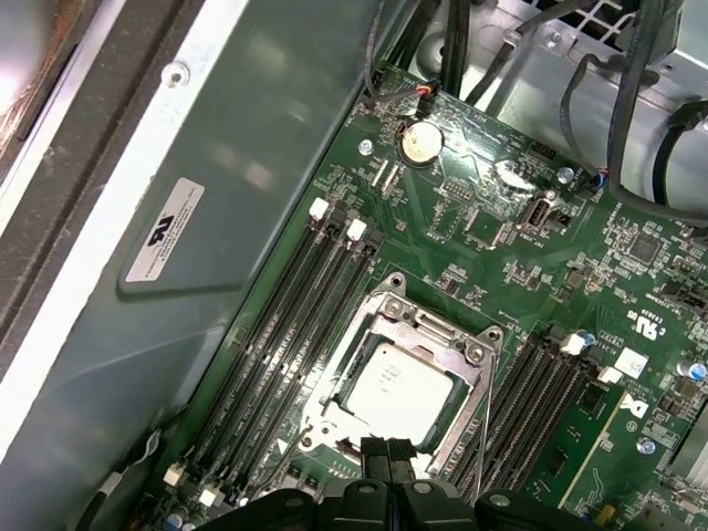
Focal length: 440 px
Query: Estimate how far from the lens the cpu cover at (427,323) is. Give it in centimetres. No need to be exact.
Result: 22 cm
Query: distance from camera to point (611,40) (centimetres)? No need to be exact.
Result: 22 cm
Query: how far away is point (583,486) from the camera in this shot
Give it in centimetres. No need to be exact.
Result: 22 cm
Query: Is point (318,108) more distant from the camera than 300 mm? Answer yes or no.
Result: no
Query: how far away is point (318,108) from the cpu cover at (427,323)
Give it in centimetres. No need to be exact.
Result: 11 cm
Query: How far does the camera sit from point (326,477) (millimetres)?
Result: 223 mm
